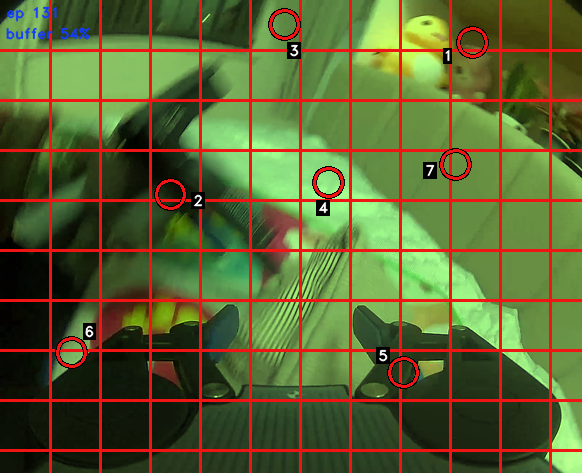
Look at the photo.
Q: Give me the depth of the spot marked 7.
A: 51.2 cm
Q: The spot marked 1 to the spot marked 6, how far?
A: 156.8 cm
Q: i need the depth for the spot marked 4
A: 61.9 cm
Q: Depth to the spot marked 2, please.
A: 18.8 cm
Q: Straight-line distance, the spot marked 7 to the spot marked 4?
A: 30.1 cm
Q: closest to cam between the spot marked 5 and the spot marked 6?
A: the spot marked 5
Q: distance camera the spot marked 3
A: 130.8 cm
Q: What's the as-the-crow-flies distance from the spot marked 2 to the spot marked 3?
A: 175.4 cm
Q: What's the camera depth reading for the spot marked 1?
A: 78.0 cm
